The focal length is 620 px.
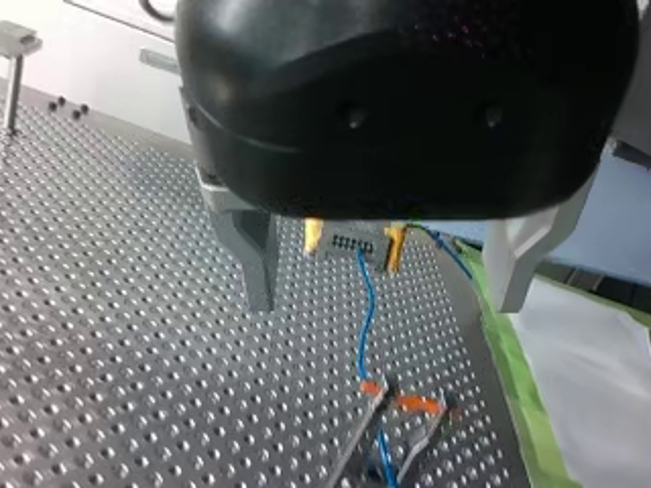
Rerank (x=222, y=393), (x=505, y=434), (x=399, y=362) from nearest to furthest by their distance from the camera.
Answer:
(x=222, y=393) < (x=505, y=434) < (x=399, y=362)

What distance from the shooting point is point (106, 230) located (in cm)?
56.9

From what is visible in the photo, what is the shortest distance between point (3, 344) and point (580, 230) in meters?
0.89

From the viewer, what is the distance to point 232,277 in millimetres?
578

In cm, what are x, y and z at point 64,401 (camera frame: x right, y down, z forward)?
(-15.9, 9.6, 37.9)

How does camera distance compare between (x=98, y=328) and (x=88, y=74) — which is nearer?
(x=98, y=328)

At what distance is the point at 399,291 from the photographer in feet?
2.23

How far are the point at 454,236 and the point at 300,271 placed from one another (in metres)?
0.35

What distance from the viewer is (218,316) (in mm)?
517

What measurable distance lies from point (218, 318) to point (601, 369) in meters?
0.48

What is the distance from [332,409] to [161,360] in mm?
131

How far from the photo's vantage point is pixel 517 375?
24.12 inches

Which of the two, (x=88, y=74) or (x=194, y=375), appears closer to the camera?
(x=194, y=375)

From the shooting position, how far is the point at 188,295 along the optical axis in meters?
0.53

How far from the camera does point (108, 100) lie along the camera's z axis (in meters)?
1.25

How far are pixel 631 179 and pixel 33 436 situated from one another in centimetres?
124.7

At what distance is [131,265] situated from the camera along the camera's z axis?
0.54 metres

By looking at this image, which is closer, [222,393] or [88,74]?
[222,393]

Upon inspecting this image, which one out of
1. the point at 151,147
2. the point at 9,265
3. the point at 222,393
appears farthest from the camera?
the point at 151,147

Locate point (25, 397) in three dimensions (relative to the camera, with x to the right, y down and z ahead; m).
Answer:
(-0.179, 0.092, 0.372)

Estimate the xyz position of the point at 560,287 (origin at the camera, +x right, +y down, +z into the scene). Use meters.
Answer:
(0.343, 0.064, 0.896)

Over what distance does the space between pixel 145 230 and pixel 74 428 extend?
26.1 centimetres

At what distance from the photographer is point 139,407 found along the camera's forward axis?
396 mm
